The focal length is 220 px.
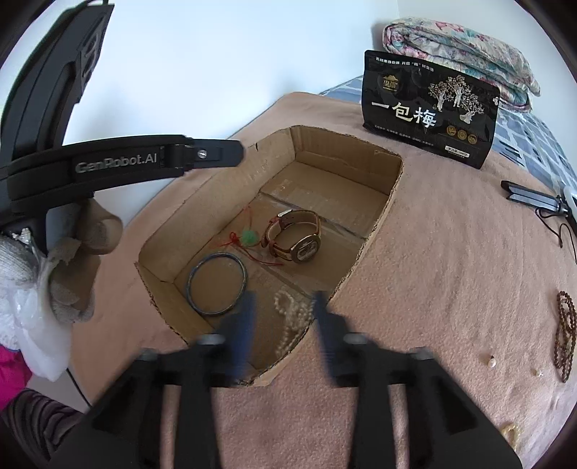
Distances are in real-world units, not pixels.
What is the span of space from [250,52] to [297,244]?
44.2cm

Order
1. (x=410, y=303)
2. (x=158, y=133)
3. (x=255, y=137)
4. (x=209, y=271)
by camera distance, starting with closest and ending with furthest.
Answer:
(x=410, y=303)
(x=209, y=271)
(x=158, y=133)
(x=255, y=137)

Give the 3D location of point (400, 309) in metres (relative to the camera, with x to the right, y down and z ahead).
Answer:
(0.105, 0.062, 0.174)

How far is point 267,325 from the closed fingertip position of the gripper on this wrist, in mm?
70

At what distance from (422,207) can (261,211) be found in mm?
200

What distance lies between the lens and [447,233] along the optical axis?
0.676 feet

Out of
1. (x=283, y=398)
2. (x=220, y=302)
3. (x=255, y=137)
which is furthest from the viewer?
(x=255, y=137)

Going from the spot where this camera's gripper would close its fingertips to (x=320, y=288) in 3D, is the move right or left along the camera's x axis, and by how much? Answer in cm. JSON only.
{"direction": "right", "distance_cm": 3.2}

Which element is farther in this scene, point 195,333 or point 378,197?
point 378,197

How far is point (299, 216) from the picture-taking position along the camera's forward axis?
240 mm

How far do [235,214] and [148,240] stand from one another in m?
0.113

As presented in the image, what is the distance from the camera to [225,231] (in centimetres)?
26.1

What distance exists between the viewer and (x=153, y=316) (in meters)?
0.217

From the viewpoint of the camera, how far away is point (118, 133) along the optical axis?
0.255 meters

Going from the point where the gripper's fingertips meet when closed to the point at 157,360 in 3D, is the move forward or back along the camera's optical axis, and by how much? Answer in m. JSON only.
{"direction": "back", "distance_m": 0.064}

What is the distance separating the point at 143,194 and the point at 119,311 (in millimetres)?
218

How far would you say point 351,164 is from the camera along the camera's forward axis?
25.8 centimetres

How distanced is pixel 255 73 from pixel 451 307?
0.538 m

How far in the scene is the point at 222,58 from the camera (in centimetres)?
31.7

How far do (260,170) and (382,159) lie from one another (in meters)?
0.153

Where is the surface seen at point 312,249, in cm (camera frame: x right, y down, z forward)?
(2.7, 0.9, 21.0)

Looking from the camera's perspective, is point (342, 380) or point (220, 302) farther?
point (220, 302)

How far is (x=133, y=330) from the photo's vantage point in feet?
0.685

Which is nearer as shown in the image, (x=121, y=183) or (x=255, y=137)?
(x=121, y=183)

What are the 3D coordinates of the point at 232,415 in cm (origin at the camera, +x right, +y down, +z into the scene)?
(-4.5, 15.4, 14.5)

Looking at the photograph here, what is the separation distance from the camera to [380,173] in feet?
0.771

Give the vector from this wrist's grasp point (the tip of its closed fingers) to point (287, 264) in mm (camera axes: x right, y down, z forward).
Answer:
(2, -13, 90)
